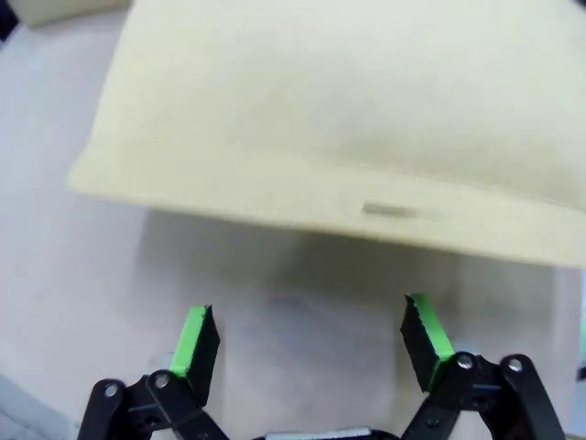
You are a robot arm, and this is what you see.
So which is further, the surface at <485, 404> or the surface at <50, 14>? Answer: The surface at <50, 14>
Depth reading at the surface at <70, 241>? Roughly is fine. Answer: 178 mm
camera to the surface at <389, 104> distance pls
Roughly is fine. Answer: 102 mm
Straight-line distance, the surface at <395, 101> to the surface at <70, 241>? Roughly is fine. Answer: 198 mm
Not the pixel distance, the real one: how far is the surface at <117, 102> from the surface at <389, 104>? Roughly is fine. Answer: 106 mm
